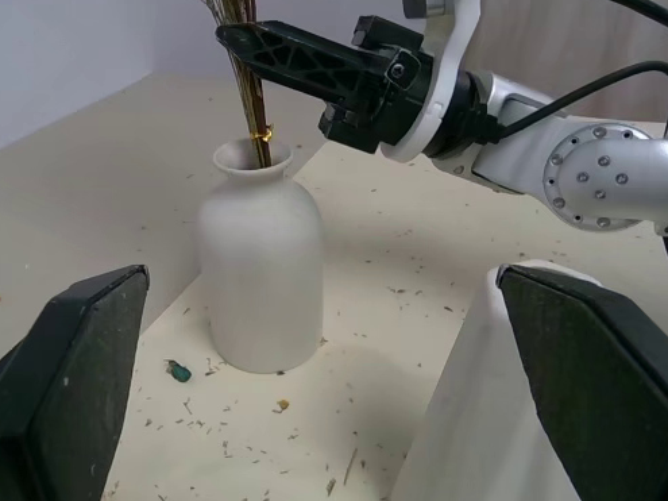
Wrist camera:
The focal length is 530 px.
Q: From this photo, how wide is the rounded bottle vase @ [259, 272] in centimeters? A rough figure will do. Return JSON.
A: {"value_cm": 7}
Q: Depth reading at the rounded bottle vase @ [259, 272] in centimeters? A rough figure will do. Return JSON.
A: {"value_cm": 30}
